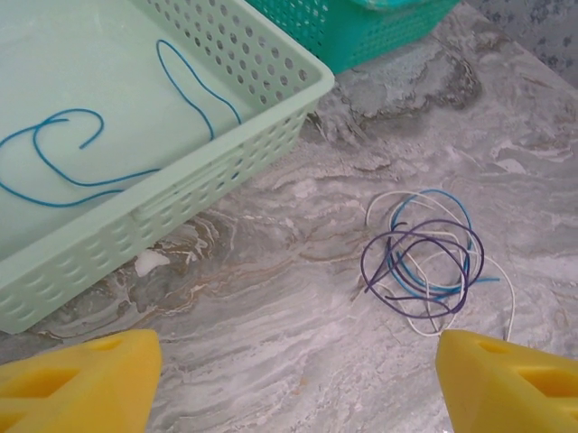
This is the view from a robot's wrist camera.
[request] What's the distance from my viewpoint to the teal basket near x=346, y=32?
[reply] ~12.2in
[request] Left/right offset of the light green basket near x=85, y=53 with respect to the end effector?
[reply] left by 7.5in
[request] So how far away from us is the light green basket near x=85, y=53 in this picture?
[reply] ~12.3in
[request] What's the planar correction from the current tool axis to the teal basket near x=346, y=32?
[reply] right by 1.7in, up by 3.4in
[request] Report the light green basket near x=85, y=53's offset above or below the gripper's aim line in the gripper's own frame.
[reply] up by 2.7in
